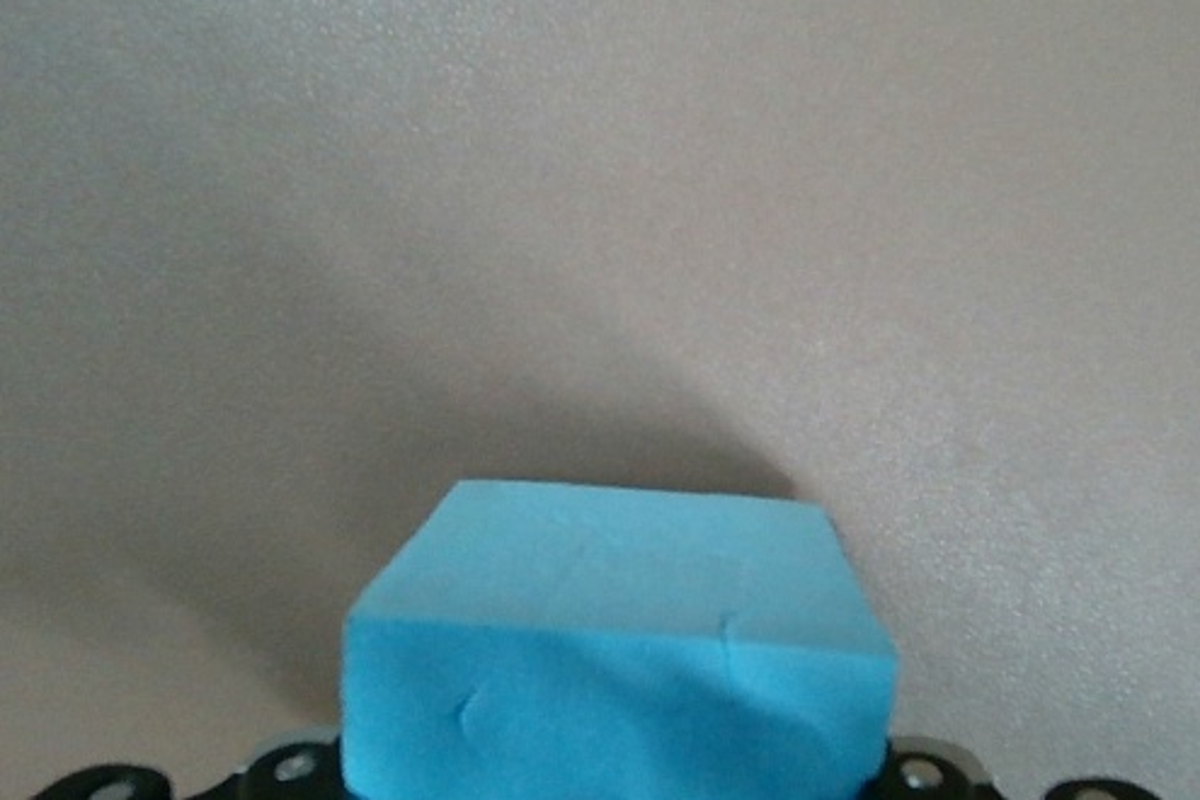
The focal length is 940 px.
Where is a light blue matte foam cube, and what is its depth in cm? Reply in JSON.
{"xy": [619, 694], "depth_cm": 10.3}
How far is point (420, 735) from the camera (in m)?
0.103
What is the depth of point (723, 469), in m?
0.166
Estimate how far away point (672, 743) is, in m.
0.104
